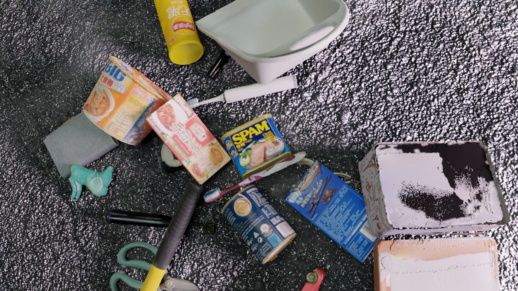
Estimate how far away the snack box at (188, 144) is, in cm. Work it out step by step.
Edge pixels: (161, 106), (215, 172)
Real size: about 15.5 cm
Size in pixels = sqrt((215 - 161)^2 + (172 - 106)^2) = 85 px
Focal length: about 370 px
Distance from the camera = focal length * real size / size in pixels = 370 * 15.5 / 85 = 67.5 cm
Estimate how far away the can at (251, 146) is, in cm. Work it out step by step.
Edge pixels: (231, 158), (279, 132)
Real size: about 9.8 cm
Size in pixels = sqrt((279 - 231)^2 + (158 - 132)^2) = 55 px
Distance from the camera = focal length * real size / size in pixels = 370 * 9.8 / 55 = 65.9 cm
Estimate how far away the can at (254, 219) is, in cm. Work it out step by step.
Edge pixels: (234, 195), (281, 251)
Real size: about 12.2 cm
Size in pixels = sqrt((281 - 234)^2 + (251 - 195)^2) = 73 px
Distance from the camera = focal length * real size / size in pixels = 370 * 12.2 / 73 = 61.8 cm
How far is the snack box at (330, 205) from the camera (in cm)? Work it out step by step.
Edge pixels: (299, 179), (376, 240)
Real size: about 15.9 cm
Size in pixels = sqrt((376 - 299)^2 + (240 - 179)^2) = 98 px
Distance from the camera = focal length * real size / size in pixels = 370 * 15.9 / 98 = 60.0 cm
